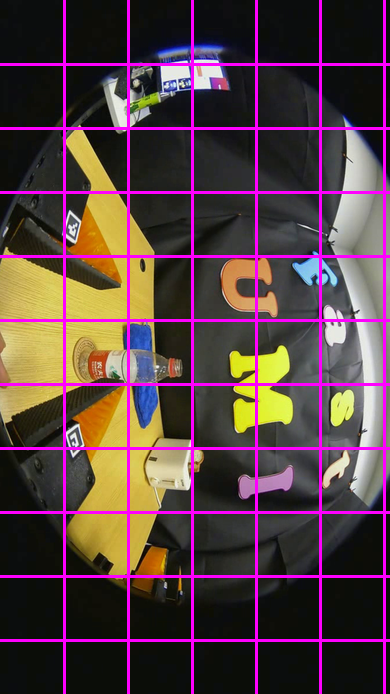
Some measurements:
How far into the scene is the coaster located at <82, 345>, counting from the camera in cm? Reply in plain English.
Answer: The coaster located at <82, 345> sits about 27.8 cm away.
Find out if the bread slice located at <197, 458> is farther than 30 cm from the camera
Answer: yes
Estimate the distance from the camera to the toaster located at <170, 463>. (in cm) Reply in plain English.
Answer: That's 51.0 cm.
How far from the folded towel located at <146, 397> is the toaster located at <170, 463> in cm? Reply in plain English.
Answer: Roughly 23.2 cm.
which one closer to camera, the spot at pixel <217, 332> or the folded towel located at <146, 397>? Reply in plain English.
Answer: The folded towel located at <146, 397>, I think.
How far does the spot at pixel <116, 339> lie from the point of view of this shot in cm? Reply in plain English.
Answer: Depth: 42.4 cm.
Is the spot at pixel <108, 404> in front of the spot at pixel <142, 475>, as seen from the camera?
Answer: yes
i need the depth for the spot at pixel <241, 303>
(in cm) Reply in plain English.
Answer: Around 74.7 cm.
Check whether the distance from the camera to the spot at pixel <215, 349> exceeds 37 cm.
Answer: yes
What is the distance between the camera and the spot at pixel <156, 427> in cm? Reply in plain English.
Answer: Looks like 66.4 cm.
